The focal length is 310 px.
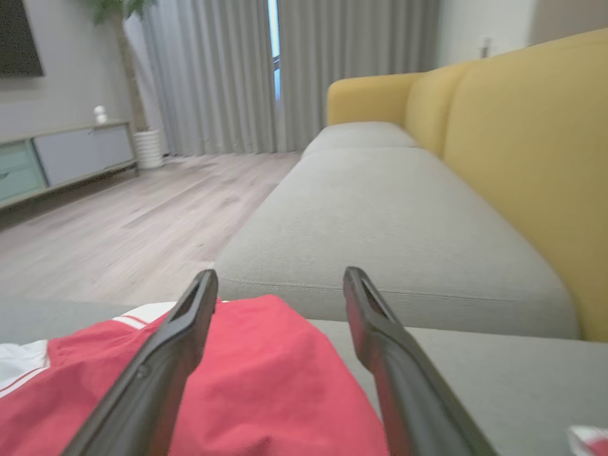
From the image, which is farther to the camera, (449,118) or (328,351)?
(449,118)

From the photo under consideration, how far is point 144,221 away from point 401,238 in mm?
1576

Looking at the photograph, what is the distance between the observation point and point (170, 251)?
4.387 feet

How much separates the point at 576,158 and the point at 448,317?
0.331 meters

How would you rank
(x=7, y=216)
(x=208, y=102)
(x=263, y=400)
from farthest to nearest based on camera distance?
1. (x=208, y=102)
2. (x=7, y=216)
3. (x=263, y=400)

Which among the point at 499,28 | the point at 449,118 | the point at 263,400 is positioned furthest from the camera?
the point at 499,28

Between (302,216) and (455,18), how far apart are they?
2.645m

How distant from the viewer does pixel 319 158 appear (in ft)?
3.981

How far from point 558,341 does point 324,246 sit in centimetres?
31.1

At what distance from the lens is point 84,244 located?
1.443m

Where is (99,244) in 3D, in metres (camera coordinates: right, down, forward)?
(-0.998, 0.079, 1.435)

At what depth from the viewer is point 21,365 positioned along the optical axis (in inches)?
9.29

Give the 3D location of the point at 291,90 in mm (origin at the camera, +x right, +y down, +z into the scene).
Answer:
(-144, -1435, 3375)

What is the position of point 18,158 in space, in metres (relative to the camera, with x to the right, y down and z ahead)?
(-1.729, -0.430, 1.744)

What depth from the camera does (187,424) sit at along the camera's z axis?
159 millimetres

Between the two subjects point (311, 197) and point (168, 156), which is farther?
point (168, 156)

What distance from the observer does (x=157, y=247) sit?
138.1cm

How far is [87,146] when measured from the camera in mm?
2229

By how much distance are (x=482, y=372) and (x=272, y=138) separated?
353.7cm

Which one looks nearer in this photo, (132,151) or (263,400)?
(263,400)

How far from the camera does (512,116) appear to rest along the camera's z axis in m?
0.755

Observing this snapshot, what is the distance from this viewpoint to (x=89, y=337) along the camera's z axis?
0.279m

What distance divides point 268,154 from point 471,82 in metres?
2.582
